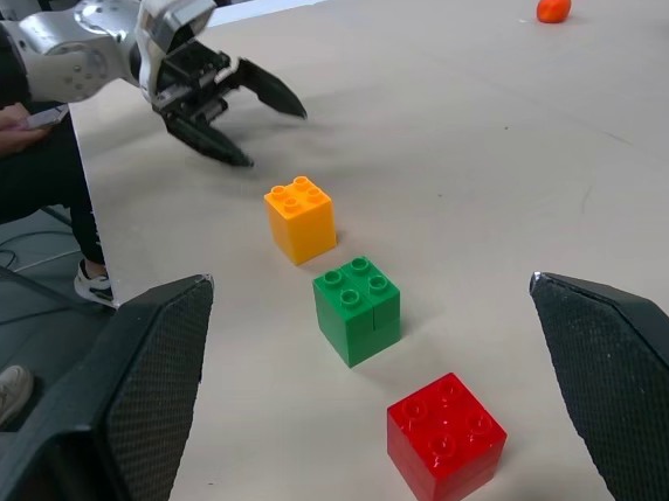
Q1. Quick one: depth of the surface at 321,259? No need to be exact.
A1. 28 cm

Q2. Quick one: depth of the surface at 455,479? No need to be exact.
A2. 15 cm

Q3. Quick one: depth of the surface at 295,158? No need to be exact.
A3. 37 cm

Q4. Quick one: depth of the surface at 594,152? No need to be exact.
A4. 34 cm

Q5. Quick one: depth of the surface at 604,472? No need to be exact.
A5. 8 cm

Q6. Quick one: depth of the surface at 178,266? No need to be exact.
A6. 29 cm

